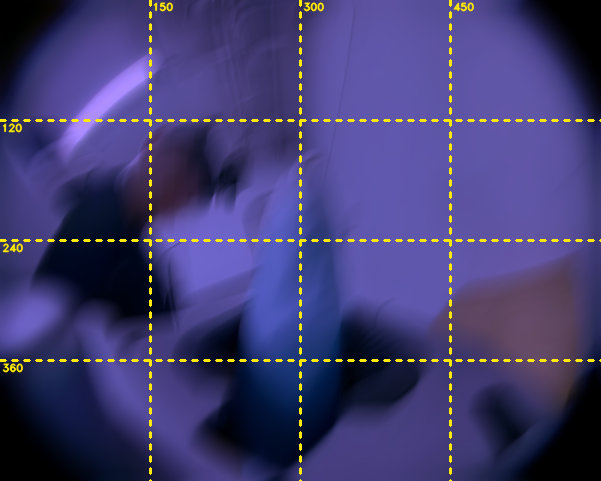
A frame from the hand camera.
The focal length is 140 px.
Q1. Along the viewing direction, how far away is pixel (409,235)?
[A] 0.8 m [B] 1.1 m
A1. A

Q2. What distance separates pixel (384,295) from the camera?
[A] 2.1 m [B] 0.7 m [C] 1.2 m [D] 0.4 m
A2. C

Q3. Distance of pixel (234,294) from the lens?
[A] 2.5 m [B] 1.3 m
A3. B

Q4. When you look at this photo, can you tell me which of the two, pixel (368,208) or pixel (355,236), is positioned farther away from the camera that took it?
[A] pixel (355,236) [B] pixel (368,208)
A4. A

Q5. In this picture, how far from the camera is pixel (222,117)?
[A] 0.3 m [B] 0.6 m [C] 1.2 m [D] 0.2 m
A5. C

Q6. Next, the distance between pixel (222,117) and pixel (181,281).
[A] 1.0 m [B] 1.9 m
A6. B

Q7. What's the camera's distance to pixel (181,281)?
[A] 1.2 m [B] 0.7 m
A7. A

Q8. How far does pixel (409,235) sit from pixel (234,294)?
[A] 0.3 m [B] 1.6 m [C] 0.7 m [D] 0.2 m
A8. B

